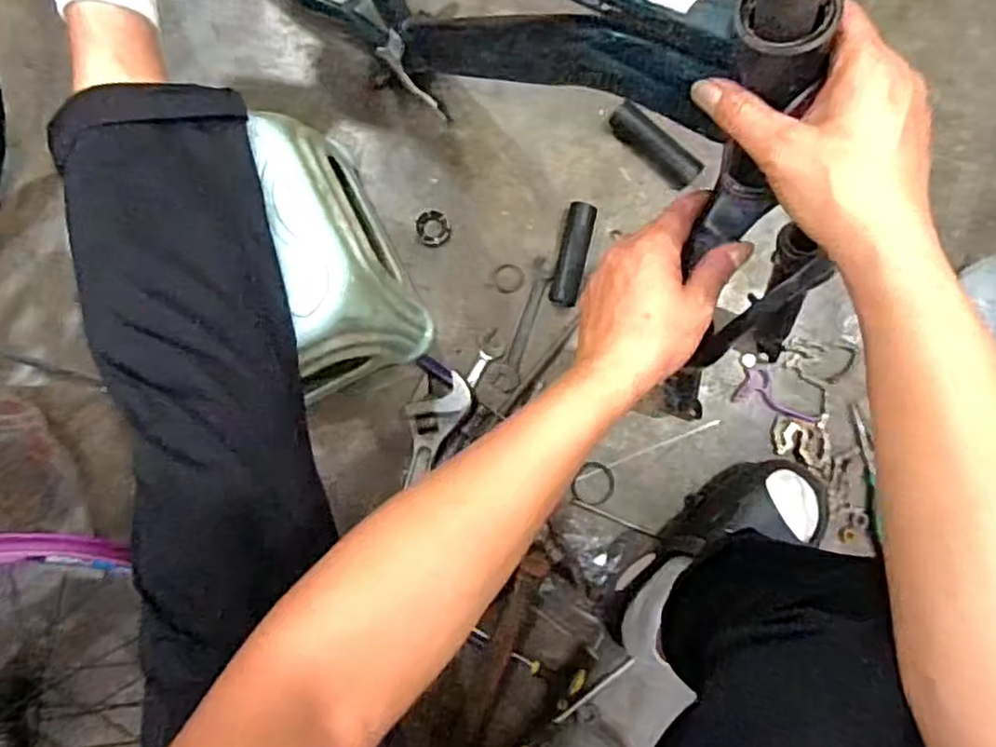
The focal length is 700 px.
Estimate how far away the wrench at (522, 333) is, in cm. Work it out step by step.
Edges: (545, 258), (503, 393)
True size across the line of sight ~ 16.4 cm
Apparent size = sqrt((545 - 503)**2 + (393 - 258)**2) = 141 px
Depth = focal length * true size / apparent size = 700 * 16.4 / 141 = 81.4 cm
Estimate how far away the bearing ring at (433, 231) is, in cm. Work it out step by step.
Edges: (433, 209), (433, 248)
True size across the line of sight ~ 4.6 cm
Apparent size = 248 - 209 = 39 px
Depth = focal length * true size / apparent size = 700 * 4.6 / 39 = 82.6 cm
